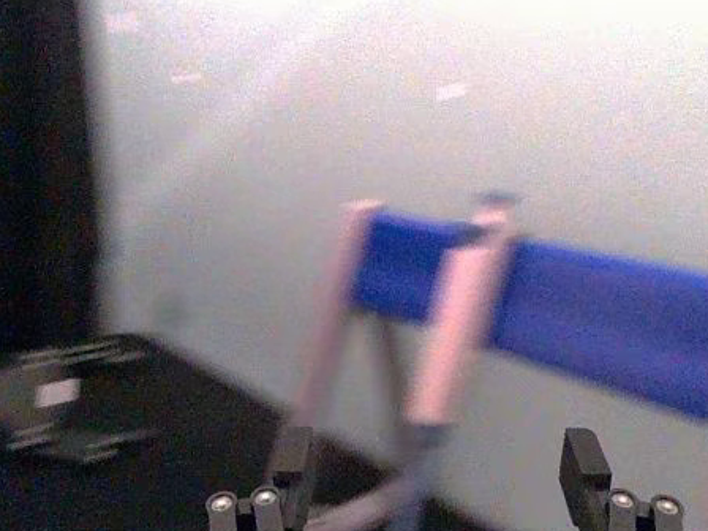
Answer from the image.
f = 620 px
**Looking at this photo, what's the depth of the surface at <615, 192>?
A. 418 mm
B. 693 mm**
A

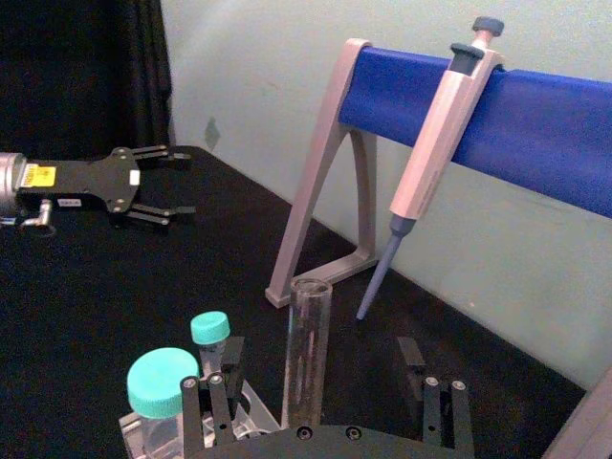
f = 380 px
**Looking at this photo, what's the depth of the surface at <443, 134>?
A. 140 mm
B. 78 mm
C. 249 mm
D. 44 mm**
C

